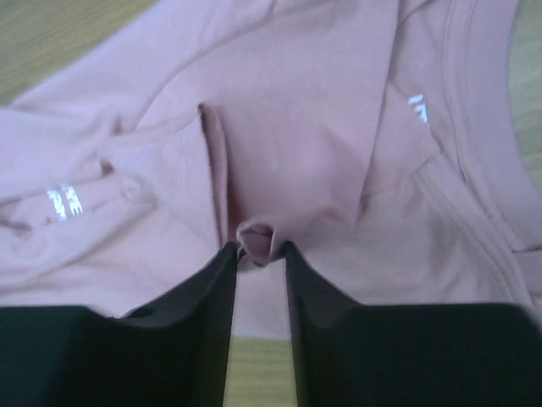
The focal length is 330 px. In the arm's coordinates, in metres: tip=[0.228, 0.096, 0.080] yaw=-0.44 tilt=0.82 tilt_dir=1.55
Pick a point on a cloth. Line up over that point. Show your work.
Cloth: at (341, 127)
Where the gripper would land: (273, 241)
Error right in the picture ≈ 0.021 m
Error up in the picture ≈ 0.058 m
Picture right, in the arm's axes = (cos(yaw), sin(yaw)) = (cos(-0.44), sin(-0.44)) = (0.905, -0.426)
Picture up, in the arm's axes = (-sin(yaw), cos(yaw)) = (0.426, 0.905)
Move = error right × picture right + error up × picture up = 0.021 × (0.905, -0.426) + 0.058 × (0.426, 0.905) = (0.044, 0.044) m
Target = tip + move = (0.228, 0.096) + (0.044, 0.044) = (0.272, 0.140) m
Distance to move = √(0.044² + 0.044²) = 0.062 m
Lined up to begin with (within 0.02 m)? 0.062 ≥ 0.02, so no
